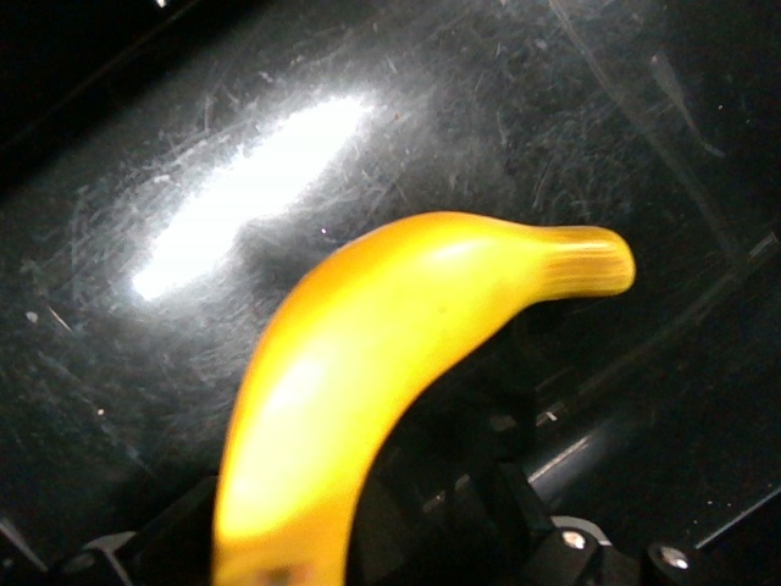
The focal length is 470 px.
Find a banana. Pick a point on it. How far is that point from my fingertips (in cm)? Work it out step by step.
Where the fingertips would meet: pixel (364, 477), depth ~ 16.4 cm
Banana: pixel (403, 330), depth ~ 10.1 cm
Forward = object depth - fingertip depth = 10.1 - 16.4 = -6.3 cm
Right of the fingertips ~ 1.2 cm
Down from the fingertips ~ -5.5 cm
Straight-line distance = sqrt(forward**2 + right**2 + down**2) = sqrt((-6.3)**2 + 1.2**2 + (-5.5)**2) = 8.4 cm
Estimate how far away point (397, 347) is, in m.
0.101
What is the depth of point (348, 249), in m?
0.110
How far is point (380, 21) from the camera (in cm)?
12.4
